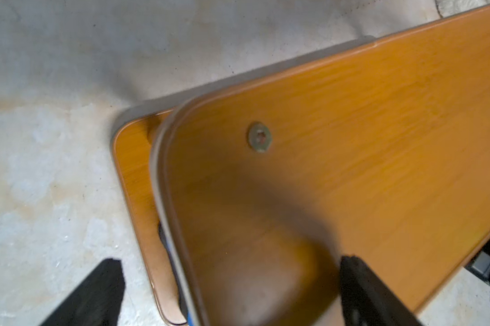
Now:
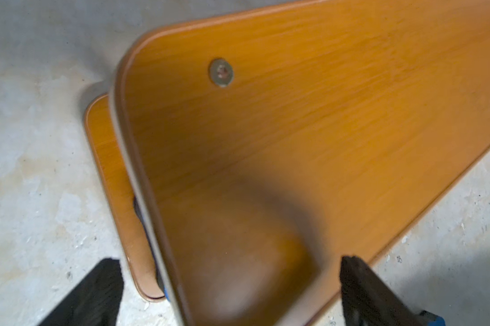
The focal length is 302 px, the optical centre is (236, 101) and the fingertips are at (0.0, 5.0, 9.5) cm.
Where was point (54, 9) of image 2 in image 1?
[85, 37]
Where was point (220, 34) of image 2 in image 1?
[258, 97]
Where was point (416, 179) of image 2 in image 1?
[454, 231]
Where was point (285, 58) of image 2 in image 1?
[321, 116]
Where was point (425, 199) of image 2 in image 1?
[461, 251]
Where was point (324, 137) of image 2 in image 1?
[360, 195]
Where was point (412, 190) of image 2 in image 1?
[449, 243]
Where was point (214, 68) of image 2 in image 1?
[252, 133]
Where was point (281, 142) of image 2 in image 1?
[317, 203]
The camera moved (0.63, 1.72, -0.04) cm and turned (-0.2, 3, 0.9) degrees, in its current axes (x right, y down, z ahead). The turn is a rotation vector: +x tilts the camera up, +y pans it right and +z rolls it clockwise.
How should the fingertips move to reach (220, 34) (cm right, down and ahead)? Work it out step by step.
Same point in image 1: (258, 97)
Lens distortion: small
With the camera's turn undone = (258, 97) rotated by (0.2, -3, -0.9) degrees = (242, 96)
Parallax in y = 96 - 34 = 62 px
Pixels from centre = 96 - 101 = -5 px
Depth = (focal length * move down - pixels from centre * move ahead) / parallax = (302 * 1.72 - (-5) * (-0.04)) / 62 = (519.44 - 0.2) / 62 = 519.24 / 62 = 8.4 cm
Right of the camera = (x - centre x) * depth / focal length = (220 - 236) * 8.4 / 302 = -0.4 cm
Down from the camera = (y - centre y) * depth / focal length = (34 - 101) * 8.4 / 302 = -1.9 cm
From the fingertips = (right, down, depth) - fingertips = (-0.4, -1.9, 8.4) - (0.0, 5.0, 9.5) = (-0.4, -6.9, -1.1) cm
Between the fingers? no
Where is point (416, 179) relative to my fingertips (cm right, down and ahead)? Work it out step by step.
Same point in image 1: (454, 231)
Lens distortion: small
With the camera's turn undone = (454, 231) rotated by (0.2, -3, -0.9) degrees = (432, 222)
Parallax in y = 222 - 179 = 43 px
Pixels from centre = 222 - 101 = 121 px
Depth = (focal length * move down - pixels from centre * move ahead) / parallax = (302 * 1.72 - 121 * (-0.04)) / 43 = (519.44 - (-4.84)) / 43 = 524.28 / 43 = 12.2 cm
Right of the camera: about 7.3 cm
Down from the camera: about 3.0 cm
From the fingertips = (right, down, depth) - fingertips = (7.3, 3.0, 12.2) - (0.0, 5.0, 9.5) = (7.3, -2.0, 2.7) cm
Between the fingers? no
